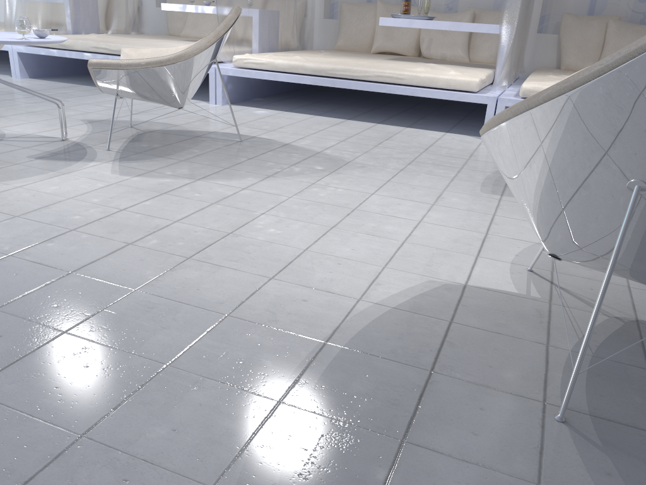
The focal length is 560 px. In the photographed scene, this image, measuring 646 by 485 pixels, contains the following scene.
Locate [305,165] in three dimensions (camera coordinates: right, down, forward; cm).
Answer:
(-9, -41, 294)

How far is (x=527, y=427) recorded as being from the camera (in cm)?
111

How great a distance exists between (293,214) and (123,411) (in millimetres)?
1237

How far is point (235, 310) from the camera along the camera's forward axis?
4.84 feet

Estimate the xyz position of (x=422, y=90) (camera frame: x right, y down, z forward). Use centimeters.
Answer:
(70, -107, 394)

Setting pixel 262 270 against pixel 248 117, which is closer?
pixel 262 270

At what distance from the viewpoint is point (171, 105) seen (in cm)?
304

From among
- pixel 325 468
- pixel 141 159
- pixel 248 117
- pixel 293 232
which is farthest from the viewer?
pixel 248 117

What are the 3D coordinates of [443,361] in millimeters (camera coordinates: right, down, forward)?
(283, 279, 1312)

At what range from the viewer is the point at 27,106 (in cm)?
402

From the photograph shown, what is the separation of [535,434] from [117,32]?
6.57m

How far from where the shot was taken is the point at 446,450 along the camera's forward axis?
3.41 feet

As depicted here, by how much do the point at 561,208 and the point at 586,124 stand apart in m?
0.25

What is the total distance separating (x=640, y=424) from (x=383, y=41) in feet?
16.8

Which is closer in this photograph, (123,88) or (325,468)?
(325,468)

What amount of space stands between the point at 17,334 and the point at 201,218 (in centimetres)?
89

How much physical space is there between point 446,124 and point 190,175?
247cm

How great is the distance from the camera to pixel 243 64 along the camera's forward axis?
4.42 meters

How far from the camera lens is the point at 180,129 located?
3604mm

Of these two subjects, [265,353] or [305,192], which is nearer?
[265,353]

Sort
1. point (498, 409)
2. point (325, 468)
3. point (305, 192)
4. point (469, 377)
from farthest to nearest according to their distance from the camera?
point (305, 192) → point (469, 377) → point (498, 409) → point (325, 468)

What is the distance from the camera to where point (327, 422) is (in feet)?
3.58

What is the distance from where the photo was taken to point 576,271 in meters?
1.86
